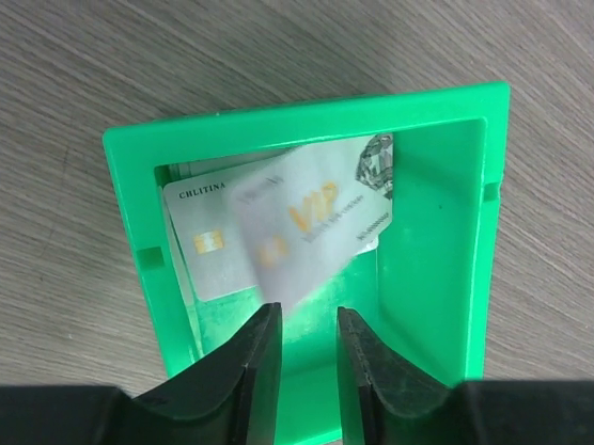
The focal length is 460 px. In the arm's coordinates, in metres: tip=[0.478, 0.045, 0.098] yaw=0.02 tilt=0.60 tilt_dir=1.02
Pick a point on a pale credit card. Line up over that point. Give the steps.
Pale credit card: at (310, 203)
Where the gripper would land: (265, 260)
Gap right in the image ≈ 0.019 m
Gap up in the image ≈ 0.023 m
Image right, in the arm's axes = (cos(yaw), sin(yaw)) = (cos(0.02), sin(0.02)) = (1.000, 0.020)
Image up, in the arm's axes = (-sin(yaw), cos(yaw)) = (-0.020, 1.000)
Move = gap right * image right + gap up * image up = 0.019 * (1.000, 0.020) + 0.023 * (-0.020, 1.000) = (0.019, 0.023) m
Target = tip + move = (0.478, 0.045) + (0.019, 0.023) = (0.497, 0.068) m
Length of the move = sqrt(0.019^2 + 0.023^2) = 0.030 m
Lined up before moving (within 0.02 m)? 0.030 >= 0.02, so no
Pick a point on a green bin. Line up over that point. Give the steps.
Green bin: at (413, 285)
Where the gripper would land: (265, 260)
Gap right in the image ≈ 0.068 m
Gap up in the image ≈ -0.018 m
Image right, in the arm's axes = (cos(yaw), sin(yaw)) = (cos(0.02), sin(0.02)) = (1.000, 0.020)
Image up, in the arm's axes = (-sin(yaw), cos(yaw)) = (-0.020, 1.000)
Move = gap right * image right + gap up * image up = 0.068 * (1.000, 0.020) + (-0.018) * (-0.020, 1.000) = (0.068, -0.017) m
Target = tip + move = (0.478, 0.045) + (0.068, -0.017) = (0.546, 0.028) m
Length of the move = sqrt(0.068^2 + (-0.017)^2) = 0.070 m
Lined up before moving (within 0.02 m)? 0.070 >= 0.02, so no
